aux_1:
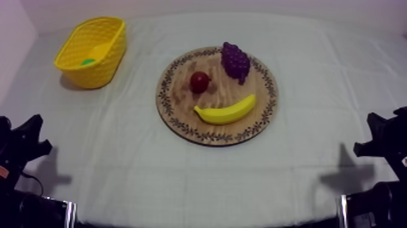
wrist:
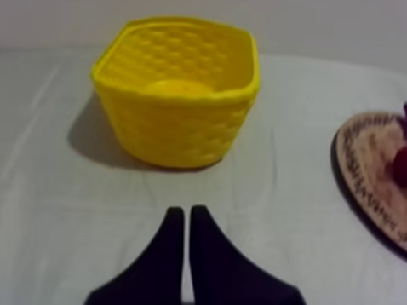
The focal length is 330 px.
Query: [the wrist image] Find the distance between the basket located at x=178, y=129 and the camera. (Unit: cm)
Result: 34.8
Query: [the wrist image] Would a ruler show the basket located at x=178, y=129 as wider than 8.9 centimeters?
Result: yes
